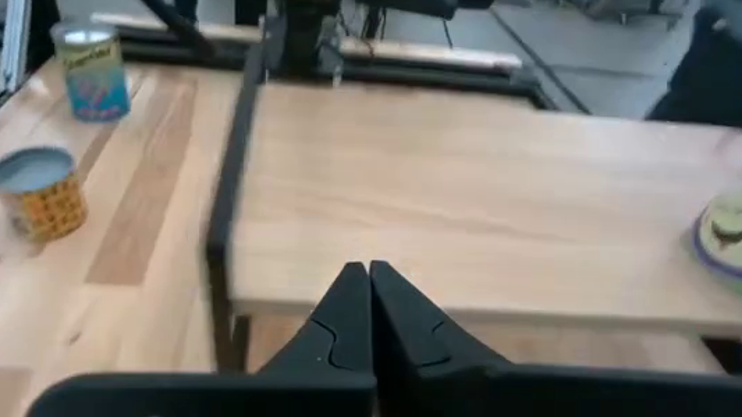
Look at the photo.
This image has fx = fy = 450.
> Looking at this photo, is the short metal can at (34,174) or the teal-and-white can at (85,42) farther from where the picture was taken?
I'd go with the teal-and-white can.
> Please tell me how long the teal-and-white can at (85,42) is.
I'd say 11.1 centimeters.
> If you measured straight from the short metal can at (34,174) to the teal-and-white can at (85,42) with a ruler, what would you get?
The distance is about 17.9 centimeters.
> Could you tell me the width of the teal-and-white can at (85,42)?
Approximately 6.4 centimeters.
